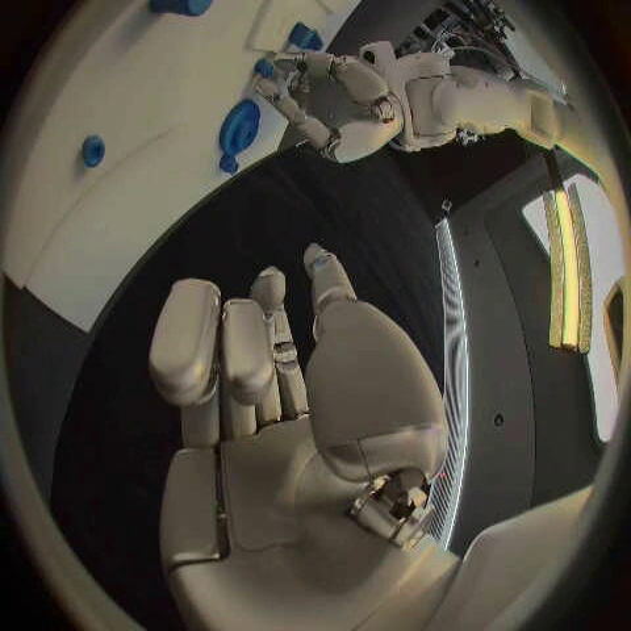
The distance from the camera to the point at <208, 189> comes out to 7.5 inches.
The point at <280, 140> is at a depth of 10.8 inches.
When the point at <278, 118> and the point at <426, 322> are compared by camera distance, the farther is the point at <426, 322>.
